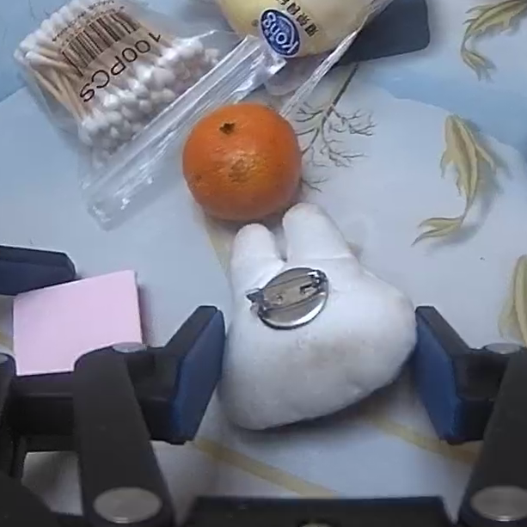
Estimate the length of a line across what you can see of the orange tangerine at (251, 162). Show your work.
Physical size ≈ 3.6 cm
Endpoints: (181, 162), (302, 162)
Size in pixels = 302 - 181 = 121 px
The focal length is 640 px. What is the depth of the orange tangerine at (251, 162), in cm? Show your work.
Depth = focal length * physical size / size in pixels = 640 * 3.6 / 121 = 19.0 cm
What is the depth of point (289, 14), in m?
0.215
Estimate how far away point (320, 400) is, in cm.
13.6
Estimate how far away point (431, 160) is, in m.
0.211
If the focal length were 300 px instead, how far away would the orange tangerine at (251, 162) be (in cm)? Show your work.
Depth = focal length * physical size / size in pixels = 300 * 3.6 / 121 = 8.9 cm
